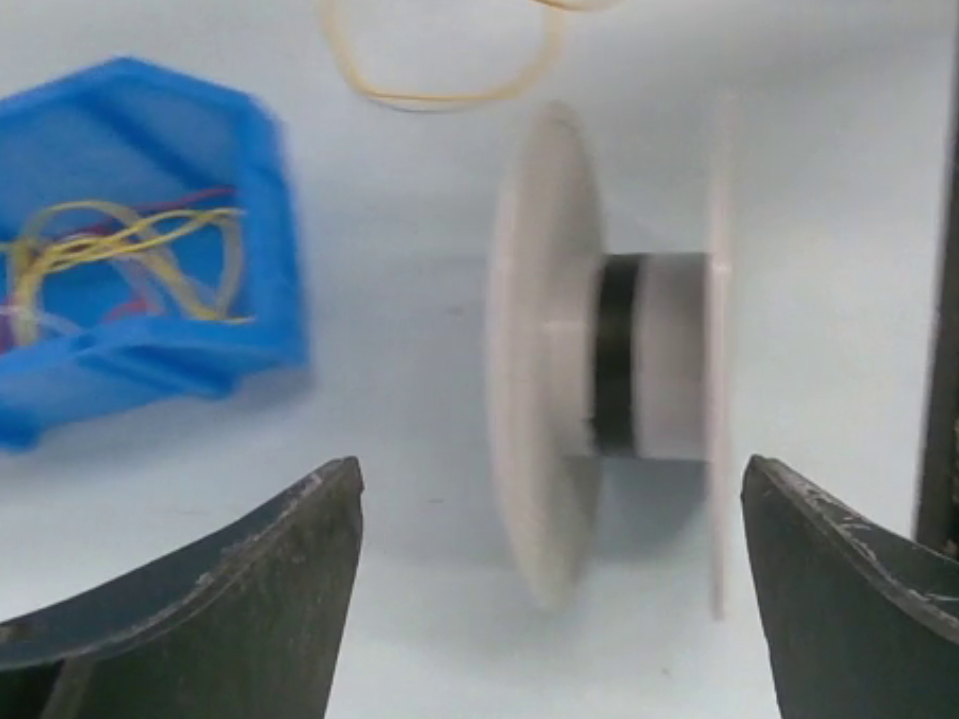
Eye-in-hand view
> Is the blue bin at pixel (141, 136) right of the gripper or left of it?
left
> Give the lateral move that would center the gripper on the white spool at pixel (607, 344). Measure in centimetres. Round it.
right by 2 cm
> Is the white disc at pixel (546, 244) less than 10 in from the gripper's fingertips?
yes
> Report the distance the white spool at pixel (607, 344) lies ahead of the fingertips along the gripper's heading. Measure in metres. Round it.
0.12 m
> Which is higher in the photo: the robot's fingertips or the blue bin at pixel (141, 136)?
the blue bin at pixel (141, 136)
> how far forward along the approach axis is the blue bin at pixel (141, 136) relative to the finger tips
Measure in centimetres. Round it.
31 cm
